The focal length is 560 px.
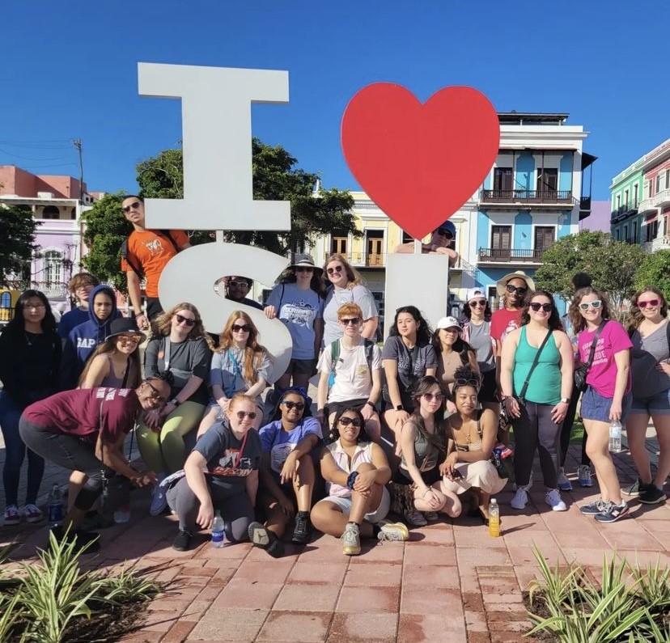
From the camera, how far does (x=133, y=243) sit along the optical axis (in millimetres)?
5070

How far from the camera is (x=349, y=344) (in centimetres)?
433

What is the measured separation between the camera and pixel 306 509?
3.73 metres

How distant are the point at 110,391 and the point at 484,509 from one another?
265cm

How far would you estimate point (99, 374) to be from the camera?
376cm

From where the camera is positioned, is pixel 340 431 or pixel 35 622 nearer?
pixel 35 622

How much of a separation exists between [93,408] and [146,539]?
95 centimetres

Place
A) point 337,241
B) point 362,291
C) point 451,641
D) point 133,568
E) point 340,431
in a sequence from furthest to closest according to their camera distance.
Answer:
point 337,241
point 362,291
point 340,431
point 133,568
point 451,641

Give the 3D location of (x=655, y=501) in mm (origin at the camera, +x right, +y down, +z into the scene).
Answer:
(2443, 1377, 4293)

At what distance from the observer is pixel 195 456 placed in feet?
11.5

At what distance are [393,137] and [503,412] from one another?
8.43ft

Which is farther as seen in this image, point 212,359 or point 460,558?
point 212,359

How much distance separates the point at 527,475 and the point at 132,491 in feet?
10.5

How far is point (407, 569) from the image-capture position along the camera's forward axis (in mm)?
3225

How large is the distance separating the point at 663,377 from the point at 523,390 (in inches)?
40.8

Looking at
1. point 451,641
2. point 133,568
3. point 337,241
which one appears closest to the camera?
point 451,641

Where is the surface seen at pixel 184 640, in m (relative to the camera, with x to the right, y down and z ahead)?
(-0.68, 1.43, 2.53)

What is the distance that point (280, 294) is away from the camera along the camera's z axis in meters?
5.01

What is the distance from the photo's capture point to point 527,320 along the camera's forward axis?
4.39 metres

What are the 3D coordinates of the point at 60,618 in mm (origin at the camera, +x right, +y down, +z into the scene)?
(-1249, 1350, 2557)

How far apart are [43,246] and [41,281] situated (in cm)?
247

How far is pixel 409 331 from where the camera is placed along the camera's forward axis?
4320 mm
